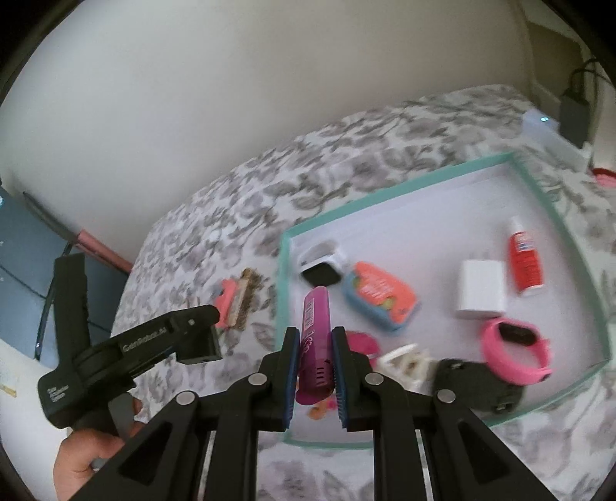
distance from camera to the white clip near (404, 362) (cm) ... 14.9
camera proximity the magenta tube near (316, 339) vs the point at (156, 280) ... magenta tube near (316, 339)
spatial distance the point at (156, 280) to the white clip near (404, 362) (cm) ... 62.1
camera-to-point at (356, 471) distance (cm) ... 14.8
